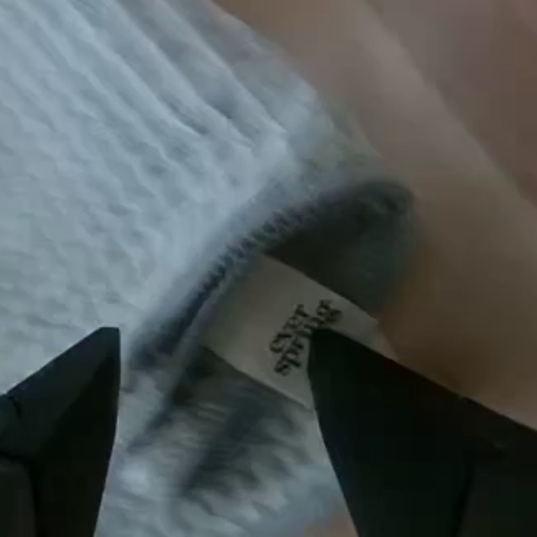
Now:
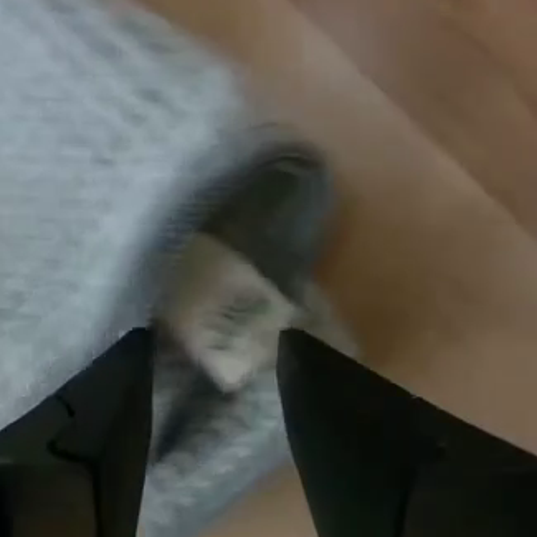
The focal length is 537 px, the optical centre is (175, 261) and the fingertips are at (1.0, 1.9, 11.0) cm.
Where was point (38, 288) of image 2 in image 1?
[77, 298]
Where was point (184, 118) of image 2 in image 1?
[260, 137]
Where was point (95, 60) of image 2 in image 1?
[162, 60]
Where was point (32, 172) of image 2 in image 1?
[80, 173]
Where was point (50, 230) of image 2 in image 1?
[94, 238]
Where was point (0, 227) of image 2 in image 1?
[39, 228]
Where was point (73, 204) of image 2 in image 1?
[122, 213]
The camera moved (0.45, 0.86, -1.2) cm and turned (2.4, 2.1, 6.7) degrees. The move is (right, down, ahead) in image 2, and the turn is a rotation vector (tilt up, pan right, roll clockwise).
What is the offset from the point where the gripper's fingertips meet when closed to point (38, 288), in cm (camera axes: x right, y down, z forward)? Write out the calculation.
Same point in image 1: (77, 298)
Lens distortion: small
Corrected for the turn = (77, 298) rotated by (-2.4, -2.1, -6.7) degrees = (62, 333)
Shift in y = 333 - 288 = 45 px
Pixels from centre = 333 - 261 = 72 px
Depth = (focal length · move down - pixels from centre · move ahead) / shift = (537 · 0.86 - 72 · (-1.2)) / 45 = (461.82 - (-86.4)) / 45 = 548.22 / 45 = 12.2 cm
Right of the camera = (x - centre x) · depth / focal length = (38 - 175) · 12.2 / 537 = -3.1 cm
Down from the camera = (y - centre y) · depth / focal length = (288 - 261) · 12.2 / 537 = 0.6 cm
Offset = (right, down, depth) - fingertips = (-3.1, 0.6, 12.2) - (1.0, 1.9, 11.0) = (-4.1, -1.3, 1.2) cm
If I closed now, would that point be between the fingertips? no
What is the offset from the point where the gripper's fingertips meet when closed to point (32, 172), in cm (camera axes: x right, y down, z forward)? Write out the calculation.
Same point in image 1: (80, 173)
Lens distortion: small
Corrected for the turn = (80, 173) rotated by (-2.4, -2.1, -6.7) degrees = (52, 208)
Shift in y = 208 - 172 = 36 px
Pixels from centre = 208 - 261 = -53 px
Depth = (focal length · move down - pixels from centre · move ahead) / shift = (537 · 0.86 - (-53) · (-1.2)) / 36 = (461.82 - 63.6) / 36 = 398.22 / 36 = 11.1 cm
Right of the camera = (x - centre x) · depth / focal length = (32 - 175) · 11.1 / 537 = -3.0 cm
Down from the camera = (y - centre y) · depth / focal length = (172 - 261) · 11.1 / 537 = -1.8 cm
Offset = (right, down, depth) - fingertips = (-3.0, -1.8, 11.1) - (1.0, 1.9, 11.0) = (-4.0, -3.7, 0.1) cm
If I closed now, would that point be between the fingertips? no
